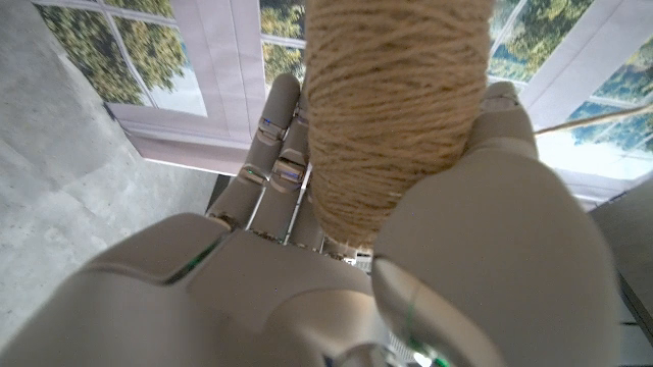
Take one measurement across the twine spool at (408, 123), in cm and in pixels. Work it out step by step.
Actual size ≈ 5.2 cm
Endpoints: (310, 123), (471, 123)
Size in pixels = 471 − 310 = 161 px
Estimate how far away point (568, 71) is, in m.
0.470
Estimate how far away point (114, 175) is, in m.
0.696
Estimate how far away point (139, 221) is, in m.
0.816
